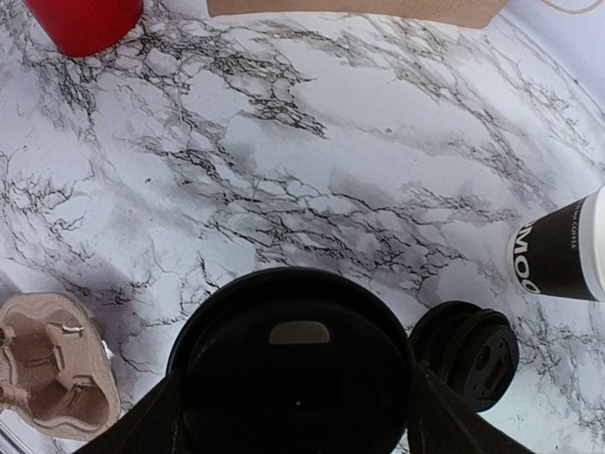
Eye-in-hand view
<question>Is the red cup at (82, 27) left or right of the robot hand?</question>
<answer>left</answer>
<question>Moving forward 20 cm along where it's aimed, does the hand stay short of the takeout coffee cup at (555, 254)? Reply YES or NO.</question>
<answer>NO</answer>
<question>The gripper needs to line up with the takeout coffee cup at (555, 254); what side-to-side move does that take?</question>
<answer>19.0 cm right</answer>
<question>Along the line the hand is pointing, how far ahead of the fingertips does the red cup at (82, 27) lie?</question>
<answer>21.0 cm</answer>
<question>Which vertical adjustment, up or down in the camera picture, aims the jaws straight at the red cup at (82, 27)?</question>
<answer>up</answer>
